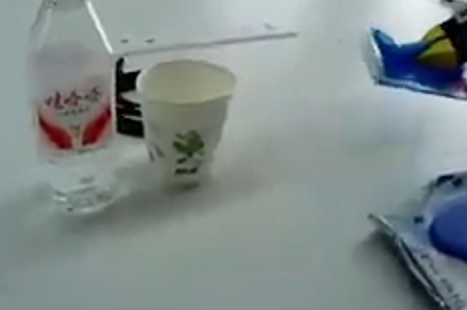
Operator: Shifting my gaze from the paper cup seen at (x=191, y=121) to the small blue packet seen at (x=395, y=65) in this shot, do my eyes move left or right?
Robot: right
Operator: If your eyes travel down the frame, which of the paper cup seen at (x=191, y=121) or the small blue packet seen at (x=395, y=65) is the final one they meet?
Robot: the paper cup
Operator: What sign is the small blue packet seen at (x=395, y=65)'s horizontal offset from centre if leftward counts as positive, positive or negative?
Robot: negative
